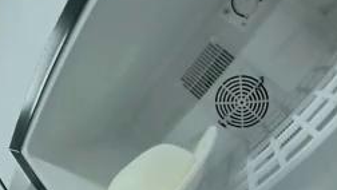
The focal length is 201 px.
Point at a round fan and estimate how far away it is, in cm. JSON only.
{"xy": [242, 100], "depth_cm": 28.2}
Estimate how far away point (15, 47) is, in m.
0.946
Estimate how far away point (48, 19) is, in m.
0.810
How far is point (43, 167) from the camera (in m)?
0.214
